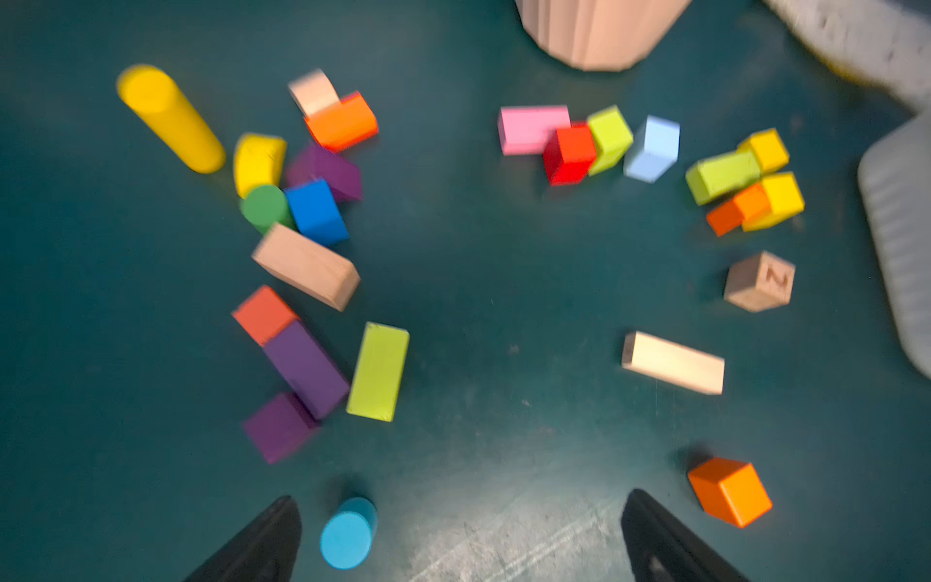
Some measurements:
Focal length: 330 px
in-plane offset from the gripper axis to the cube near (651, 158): 6 inches to the right, 3 inches up
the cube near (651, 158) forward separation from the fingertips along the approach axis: 9 inches
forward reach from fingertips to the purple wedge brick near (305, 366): 5 inches
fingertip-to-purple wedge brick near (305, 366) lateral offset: 4 inches to the left
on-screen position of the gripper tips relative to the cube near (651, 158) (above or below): below
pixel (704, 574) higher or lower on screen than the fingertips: lower
